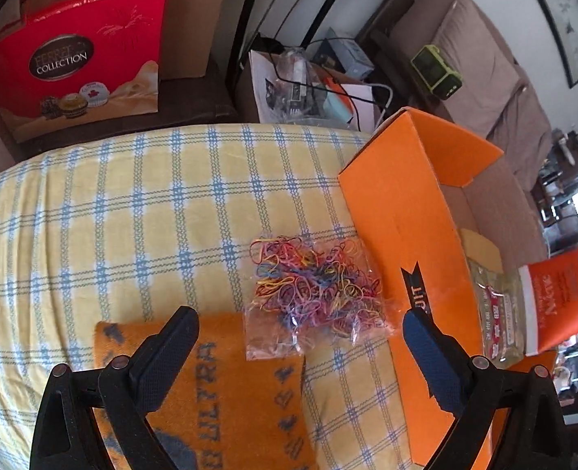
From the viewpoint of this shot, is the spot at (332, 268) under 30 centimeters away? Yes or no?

Yes.

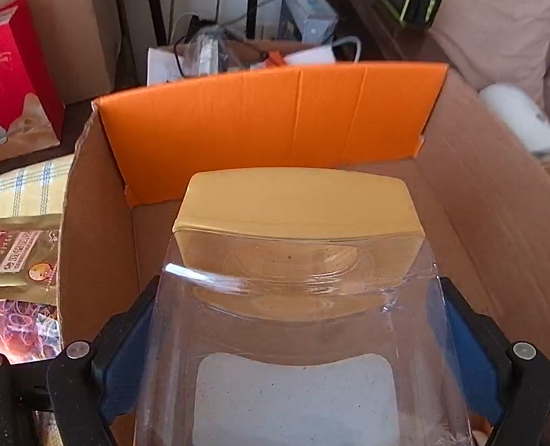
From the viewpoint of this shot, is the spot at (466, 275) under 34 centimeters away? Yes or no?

Yes.

